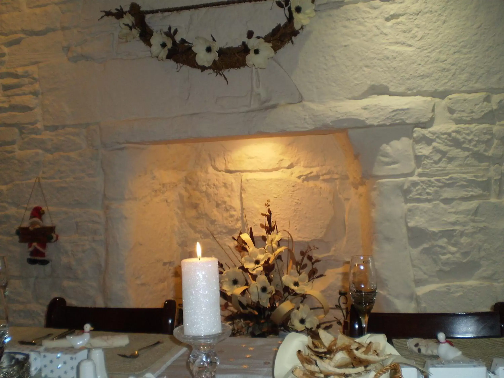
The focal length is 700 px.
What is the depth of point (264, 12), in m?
2.25
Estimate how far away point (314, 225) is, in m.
2.58
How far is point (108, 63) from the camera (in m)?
2.39
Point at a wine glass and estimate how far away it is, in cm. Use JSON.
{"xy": [363, 286], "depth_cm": 169.0}
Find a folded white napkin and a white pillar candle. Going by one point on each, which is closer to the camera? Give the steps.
Folded white napkin: at (91, 342), depth: about 172.0 cm
White pillar candle: at (201, 295), depth: about 139.3 cm
Depths: 139.3 < 172.0
Answer: white pillar candle
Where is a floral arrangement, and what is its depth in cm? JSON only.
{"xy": [270, 284], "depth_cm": 231.7}
